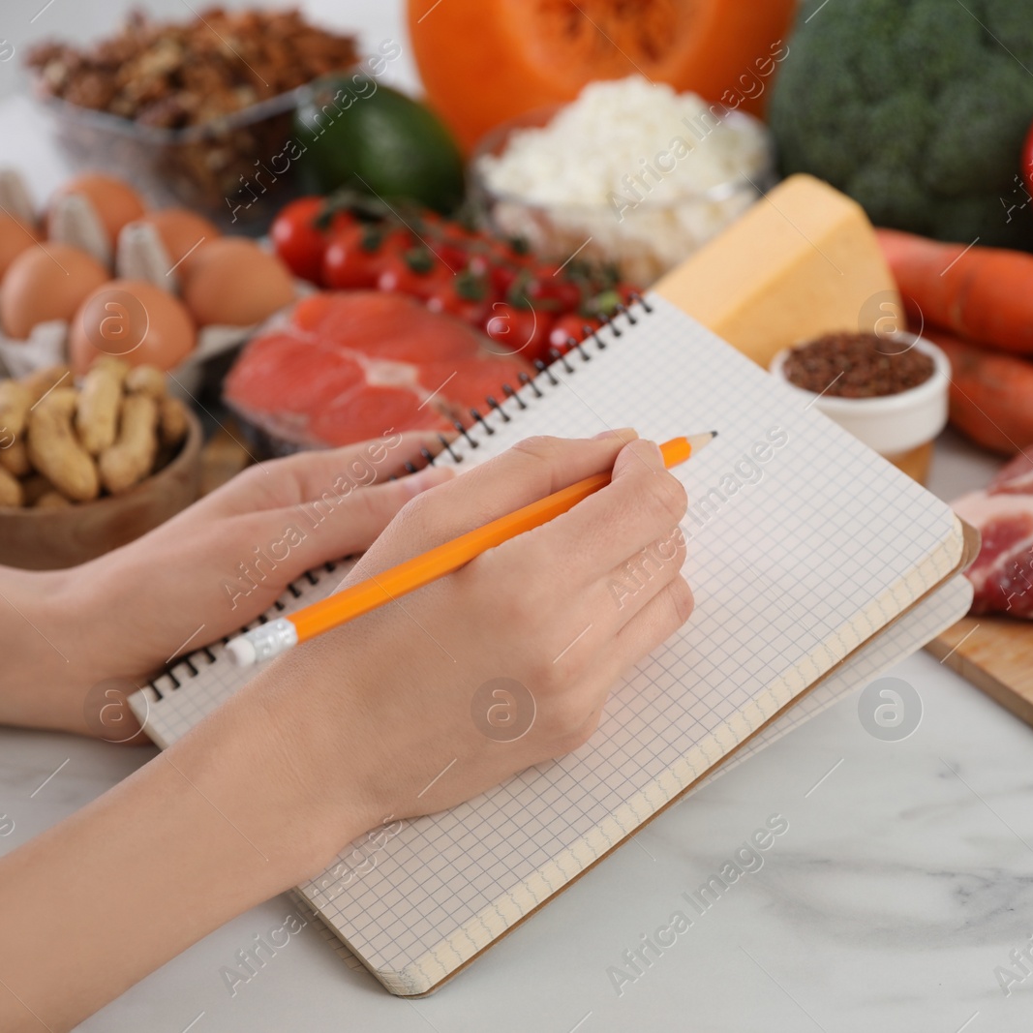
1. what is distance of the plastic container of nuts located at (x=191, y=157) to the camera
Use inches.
32.6 inches
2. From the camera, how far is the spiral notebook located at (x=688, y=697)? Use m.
0.526 meters
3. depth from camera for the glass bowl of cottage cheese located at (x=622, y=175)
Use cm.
78.6 centimeters
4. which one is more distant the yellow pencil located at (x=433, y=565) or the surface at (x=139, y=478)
the surface at (x=139, y=478)
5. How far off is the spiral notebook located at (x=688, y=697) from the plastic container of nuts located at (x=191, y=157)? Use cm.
42.6 centimeters
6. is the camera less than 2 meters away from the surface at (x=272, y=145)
yes
